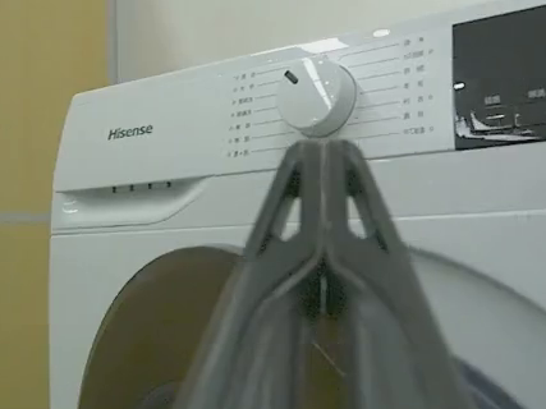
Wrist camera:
> What's the range from the camera to point (82, 45)?
1.269 metres
> Range to point (3, 45)?
1.144 metres
> how far away is point (390, 123) from the camera in this shot
0.419 metres
> How far off is point (134, 262) from whoever took this picture?
0.552 metres
> Which one's further back, point (7, 233) or point (330, 55)?
Point (7, 233)
